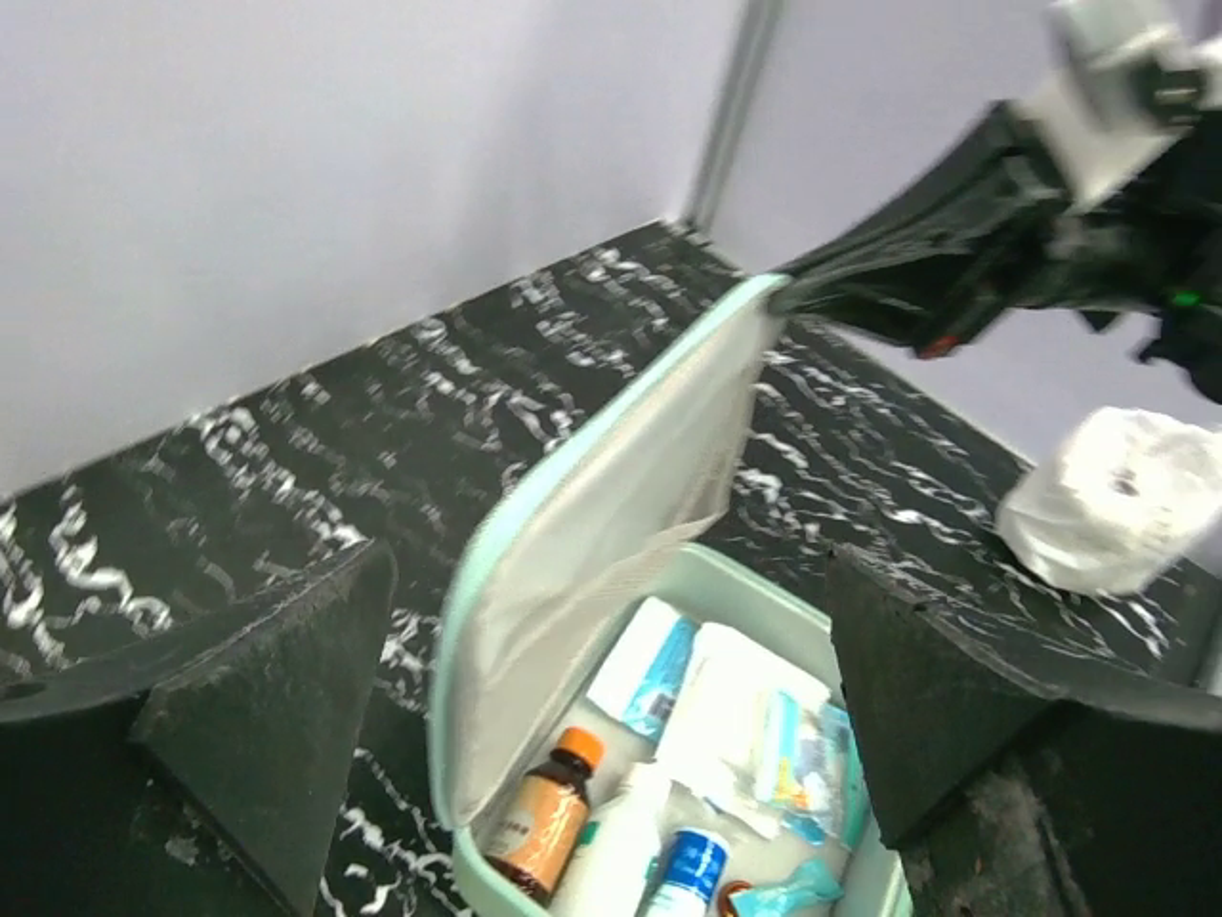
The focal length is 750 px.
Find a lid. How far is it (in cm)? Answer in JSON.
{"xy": [587, 530], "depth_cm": 28.7}
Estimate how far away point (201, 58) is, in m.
0.450
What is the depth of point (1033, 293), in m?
0.340
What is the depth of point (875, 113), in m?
0.788
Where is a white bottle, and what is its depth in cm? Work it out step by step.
Location: (617, 851)
Edge pixels: (584, 831), (656, 862)
Apparent size = √((656 − 584)² + (862 − 831)²) = 78 px
True size ≈ 4.4 cm
Distance from the camera = focal length × true size ÷ apparent size = 750 × 4.4 ÷ 78 = 42.3 cm
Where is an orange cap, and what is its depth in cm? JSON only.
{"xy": [579, 744], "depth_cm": 45.1}
